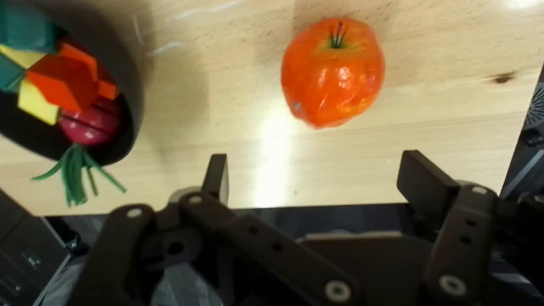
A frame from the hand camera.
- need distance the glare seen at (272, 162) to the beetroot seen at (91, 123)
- 198 mm.
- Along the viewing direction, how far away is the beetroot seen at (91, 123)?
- 307 mm.
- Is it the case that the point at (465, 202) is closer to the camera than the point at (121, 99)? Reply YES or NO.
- YES.
